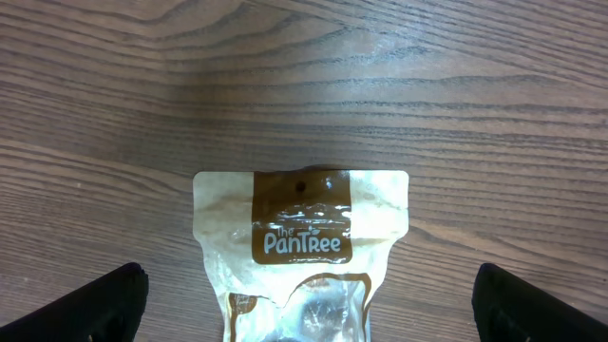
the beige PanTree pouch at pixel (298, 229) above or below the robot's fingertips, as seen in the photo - Above
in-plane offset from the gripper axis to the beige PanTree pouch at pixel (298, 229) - Left by 0.4 cm / down by 5.8 cm
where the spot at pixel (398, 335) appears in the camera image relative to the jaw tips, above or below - Below
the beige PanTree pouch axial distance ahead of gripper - 10.5 cm
